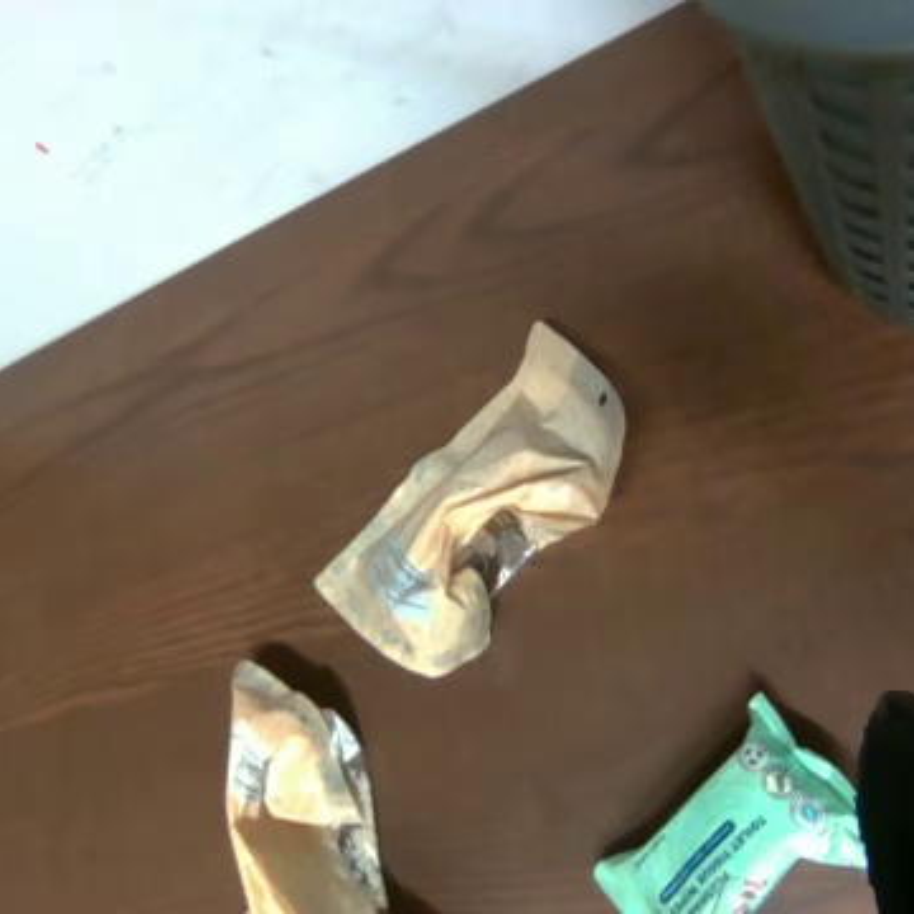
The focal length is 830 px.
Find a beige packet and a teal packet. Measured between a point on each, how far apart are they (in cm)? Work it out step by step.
Beige packet: at (503, 491), depth ≈ 45.5 cm
Teal packet: at (770, 816), depth ≈ 35.4 cm
Difference in the image plane ≈ 16.9 cm
Depth difference = 45.5 − 35.4 = 10.1 cm
Distance = √(difference in the image plane² + depth difference²) = √(16.9² + 10.1²) = 19.7 cm
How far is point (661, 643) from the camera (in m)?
0.441
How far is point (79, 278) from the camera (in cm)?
72.1
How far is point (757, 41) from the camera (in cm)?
22.8
